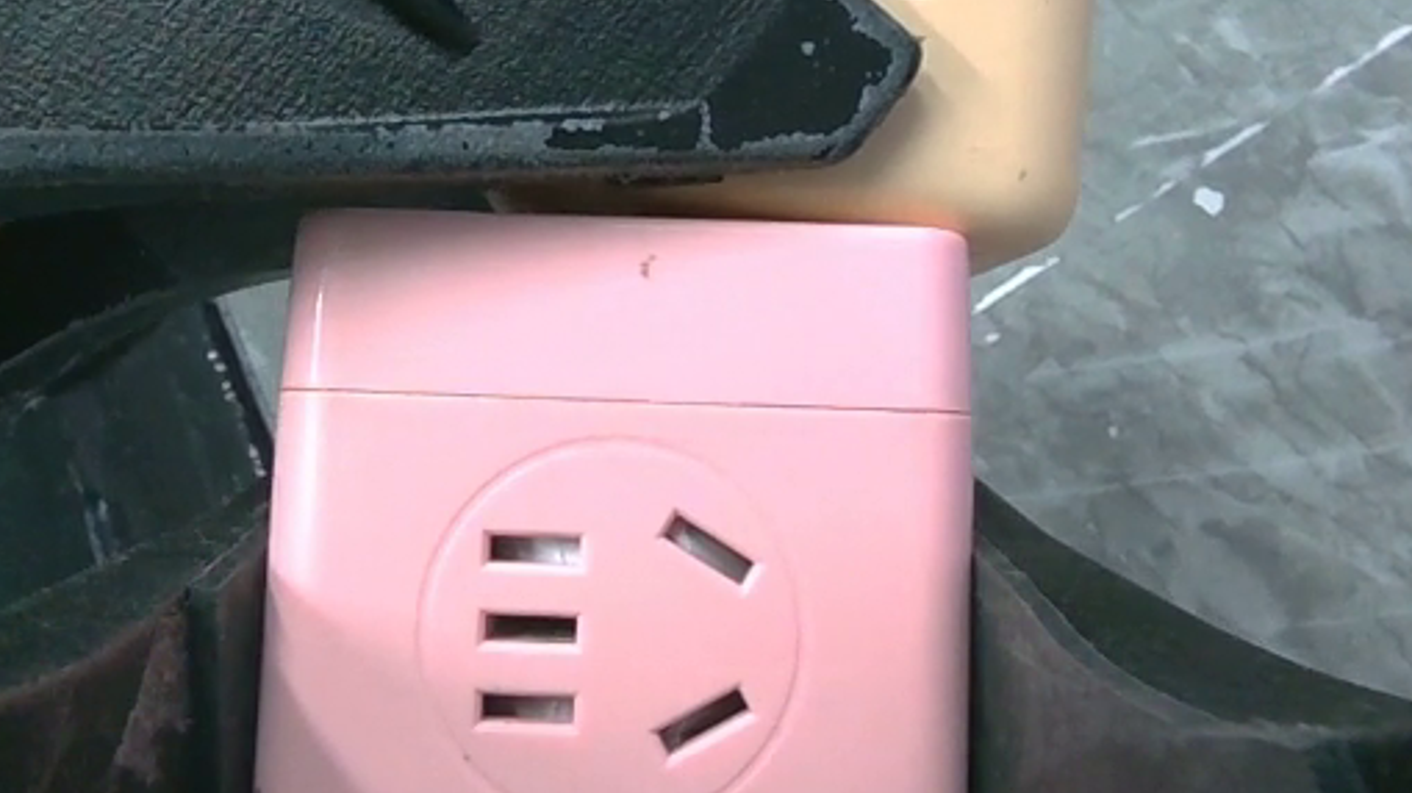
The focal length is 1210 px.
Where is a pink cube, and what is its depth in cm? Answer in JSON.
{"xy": [608, 616], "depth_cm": 9.9}
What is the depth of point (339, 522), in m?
0.100
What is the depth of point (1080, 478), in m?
0.286
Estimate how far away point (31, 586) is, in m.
0.385
